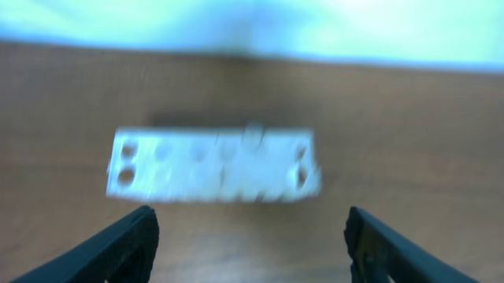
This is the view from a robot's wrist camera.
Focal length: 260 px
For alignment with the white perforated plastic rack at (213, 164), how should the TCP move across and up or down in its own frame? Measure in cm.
3.6 cm left and 5.0 cm down
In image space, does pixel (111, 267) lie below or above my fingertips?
below
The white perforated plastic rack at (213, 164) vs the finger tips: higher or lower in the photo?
higher
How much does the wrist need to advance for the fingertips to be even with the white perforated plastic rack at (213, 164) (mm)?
118 mm
